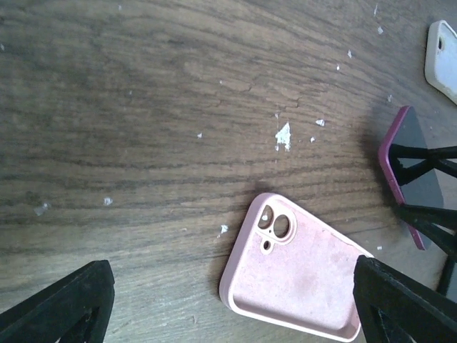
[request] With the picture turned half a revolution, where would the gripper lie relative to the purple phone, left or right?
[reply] right
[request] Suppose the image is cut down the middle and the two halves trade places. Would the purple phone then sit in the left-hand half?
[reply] yes
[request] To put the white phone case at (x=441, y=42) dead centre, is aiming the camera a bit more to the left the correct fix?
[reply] no
